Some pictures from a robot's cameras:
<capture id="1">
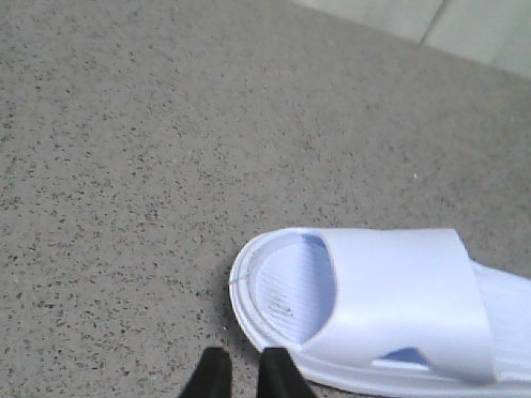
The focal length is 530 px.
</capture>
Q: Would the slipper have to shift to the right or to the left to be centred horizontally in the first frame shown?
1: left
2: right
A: 1: left
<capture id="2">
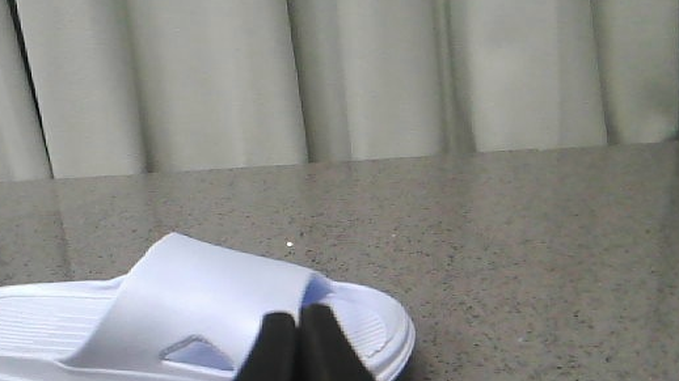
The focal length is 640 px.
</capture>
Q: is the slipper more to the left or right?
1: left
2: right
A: 1: left
